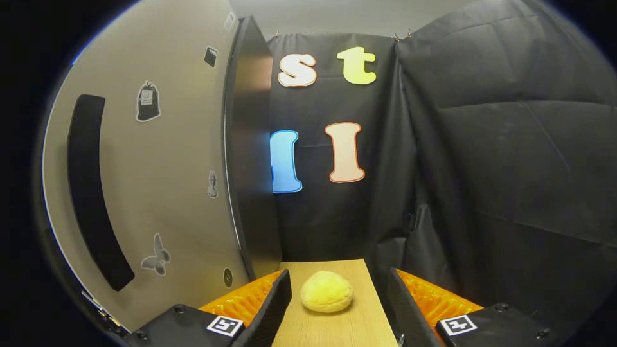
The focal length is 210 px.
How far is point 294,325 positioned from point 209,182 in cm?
46.9

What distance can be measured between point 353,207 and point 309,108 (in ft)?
1.830

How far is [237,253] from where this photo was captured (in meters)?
0.372

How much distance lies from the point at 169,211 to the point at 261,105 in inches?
17.59

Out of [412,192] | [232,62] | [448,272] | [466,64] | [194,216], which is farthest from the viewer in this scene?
[412,192]

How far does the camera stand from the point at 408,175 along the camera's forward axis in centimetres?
85.5

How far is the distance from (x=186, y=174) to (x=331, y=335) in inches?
20.52

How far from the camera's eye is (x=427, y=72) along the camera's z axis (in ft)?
2.255

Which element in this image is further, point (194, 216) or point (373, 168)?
point (373, 168)

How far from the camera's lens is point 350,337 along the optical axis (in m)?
0.351

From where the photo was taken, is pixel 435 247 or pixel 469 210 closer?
pixel 469 210

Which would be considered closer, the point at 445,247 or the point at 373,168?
the point at 445,247

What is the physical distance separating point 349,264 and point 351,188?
0.384 meters

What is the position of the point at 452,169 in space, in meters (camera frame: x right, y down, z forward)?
(0.513, -0.026, 0.608)

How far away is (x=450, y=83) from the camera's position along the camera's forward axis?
565 mm

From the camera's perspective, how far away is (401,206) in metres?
0.861

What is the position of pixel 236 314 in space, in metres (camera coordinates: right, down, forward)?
(-0.042, 0.081, 0.079)

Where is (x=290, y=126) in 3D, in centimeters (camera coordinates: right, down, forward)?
(-8.7, -24.0, 91.6)

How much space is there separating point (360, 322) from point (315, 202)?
1.982ft

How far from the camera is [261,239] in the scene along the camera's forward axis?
19.24 inches

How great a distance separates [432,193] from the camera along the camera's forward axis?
73.9 cm

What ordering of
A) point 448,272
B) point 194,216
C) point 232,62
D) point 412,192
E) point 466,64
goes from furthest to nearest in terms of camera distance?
1. point 412,192
2. point 448,272
3. point 466,64
4. point 232,62
5. point 194,216

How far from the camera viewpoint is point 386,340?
31.7 centimetres
